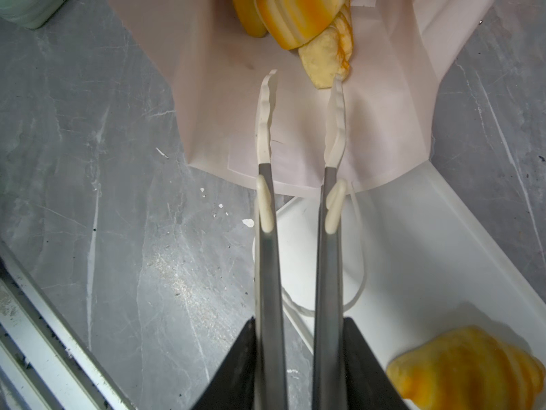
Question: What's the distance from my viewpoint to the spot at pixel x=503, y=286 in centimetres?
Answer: 22.9 cm

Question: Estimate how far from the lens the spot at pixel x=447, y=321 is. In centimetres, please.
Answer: 22.8 cm

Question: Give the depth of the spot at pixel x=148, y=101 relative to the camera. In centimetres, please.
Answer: 28.9 cm

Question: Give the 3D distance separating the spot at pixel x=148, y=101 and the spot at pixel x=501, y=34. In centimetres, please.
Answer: 47.3 cm

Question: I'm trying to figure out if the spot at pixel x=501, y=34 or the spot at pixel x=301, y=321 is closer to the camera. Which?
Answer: The spot at pixel x=301, y=321

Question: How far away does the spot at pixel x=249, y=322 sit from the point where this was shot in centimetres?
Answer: 9.1 cm

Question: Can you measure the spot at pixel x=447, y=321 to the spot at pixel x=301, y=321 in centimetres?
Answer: 15.5 cm

